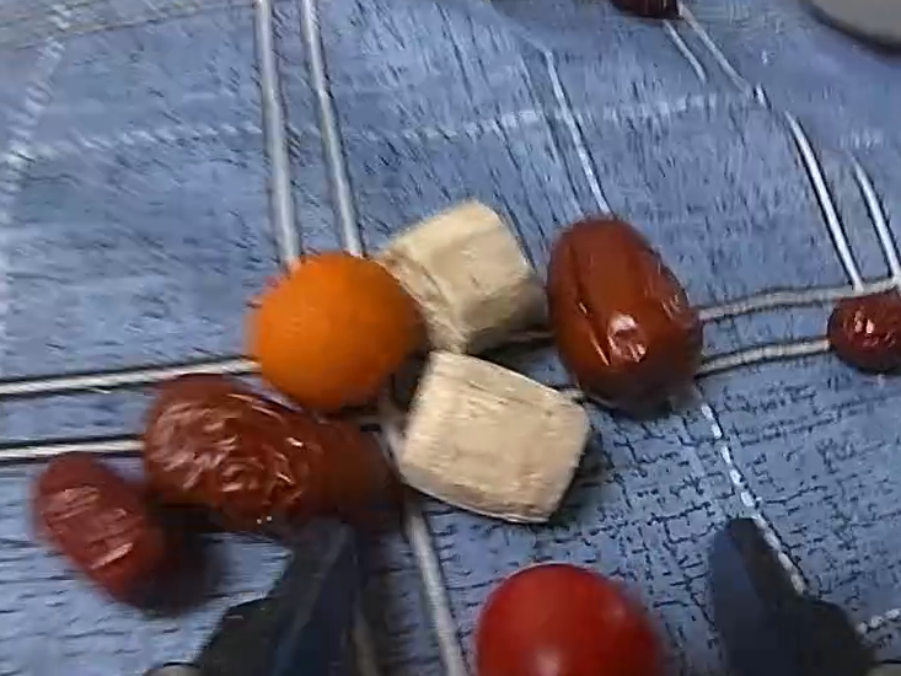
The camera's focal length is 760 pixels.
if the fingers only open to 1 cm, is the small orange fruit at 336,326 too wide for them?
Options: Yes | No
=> Yes
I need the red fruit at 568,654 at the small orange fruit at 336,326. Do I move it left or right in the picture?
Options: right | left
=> left
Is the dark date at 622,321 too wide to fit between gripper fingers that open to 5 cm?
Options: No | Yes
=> No
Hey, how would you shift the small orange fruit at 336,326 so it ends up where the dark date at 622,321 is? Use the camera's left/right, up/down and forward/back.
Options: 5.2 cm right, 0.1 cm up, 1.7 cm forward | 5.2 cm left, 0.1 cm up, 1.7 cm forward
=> 5.2 cm right, 0.1 cm up, 1.7 cm forward
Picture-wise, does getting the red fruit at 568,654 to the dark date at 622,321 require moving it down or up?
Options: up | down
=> up
